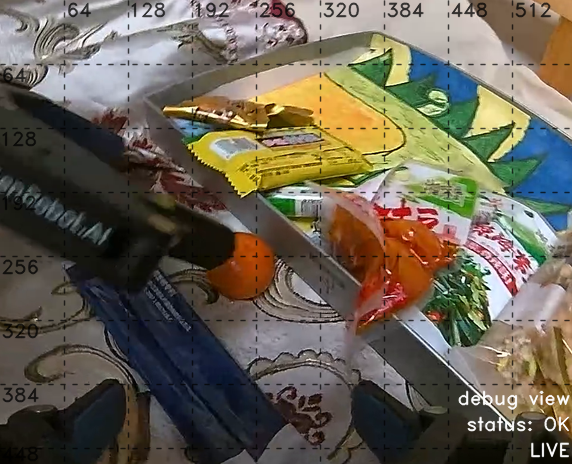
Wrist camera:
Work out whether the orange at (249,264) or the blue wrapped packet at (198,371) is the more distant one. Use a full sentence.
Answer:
Of the orange at (249,264) and the blue wrapped packet at (198,371), the camera is farther from the orange.
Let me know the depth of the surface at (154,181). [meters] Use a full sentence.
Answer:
From where the picture was taken, the surface at (154,181) is about 0.27 m away.
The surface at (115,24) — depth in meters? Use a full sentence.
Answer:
In this image, the depth of the surface at (115,24) is roughly 0.35 m.
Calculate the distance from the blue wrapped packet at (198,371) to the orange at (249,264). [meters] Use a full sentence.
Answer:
A string stretched from the blue wrapped packet at (198,371) to the orange at (249,264) would measure 0.06 m.
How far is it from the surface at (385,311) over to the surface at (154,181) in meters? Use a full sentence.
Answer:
Going straight from the surface at (385,311) to the surface at (154,181) covers 0.17 m.
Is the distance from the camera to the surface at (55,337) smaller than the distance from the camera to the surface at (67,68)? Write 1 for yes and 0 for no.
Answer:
1
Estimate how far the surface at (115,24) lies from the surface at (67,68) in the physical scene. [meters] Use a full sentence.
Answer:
Between the surface at (67,68) and the surface at (115,24), the distance is 0.10 m.
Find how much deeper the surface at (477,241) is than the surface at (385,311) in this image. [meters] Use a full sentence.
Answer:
The extra depth of the surface at (477,241) over the surface at (385,311) is 0.06 m.
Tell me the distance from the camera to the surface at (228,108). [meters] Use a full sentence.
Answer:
In this image, the depth of the surface at (228,108) is roughly 0.26 m.
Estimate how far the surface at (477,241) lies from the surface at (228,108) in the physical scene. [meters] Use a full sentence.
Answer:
The distance separating the surface at (228,108) and the surface at (477,241) is roughly 0.16 m.
